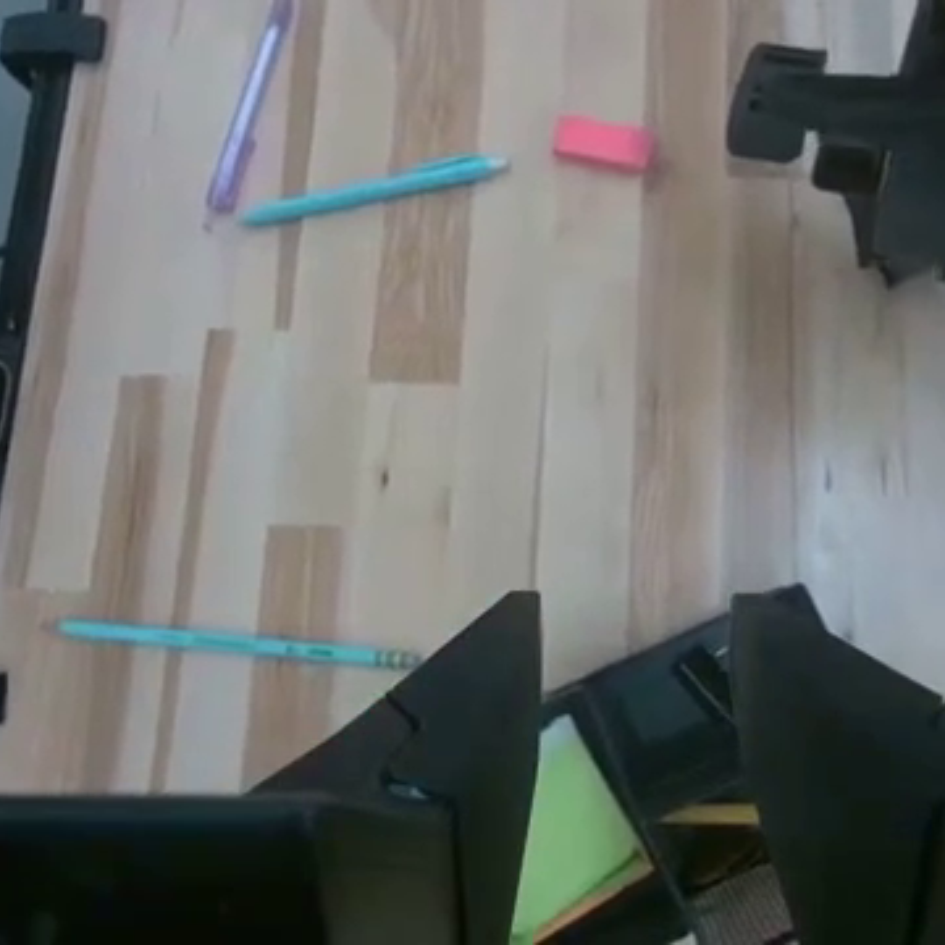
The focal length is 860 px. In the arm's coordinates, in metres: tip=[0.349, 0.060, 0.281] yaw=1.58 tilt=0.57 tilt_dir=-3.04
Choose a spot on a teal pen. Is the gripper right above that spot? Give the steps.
Teal pen: pixel (468, 169)
Where the gripper would land: (619, 648)
Gap right in the picture: about -0.075 m
Gap up in the picture: about 0.244 m
Picture right, in the arm's axes = (cos(yaw), sin(yaw)) = (cos(1.58), sin(1.58)) = (-0.009, 1.000)
Picture up, in the arm's axes = (-sin(yaw), cos(yaw)) = (-1.000, -0.009)
Move = gap right * picture right + gap up * picture up = -0.075 * (-0.009, 1.000) + 0.244 * (-1.000, -0.009) = (-0.243, -0.077) m
New position = tip + move = (0.349, 0.060) + (-0.243, -0.077) = (0.106, -0.017) m
Distance to move = sqrt((-0.243)^2 + (-0.077)^2) = 0.255 m
Lined up (within 0.02 m)? 0.255 >= 0.02, so no
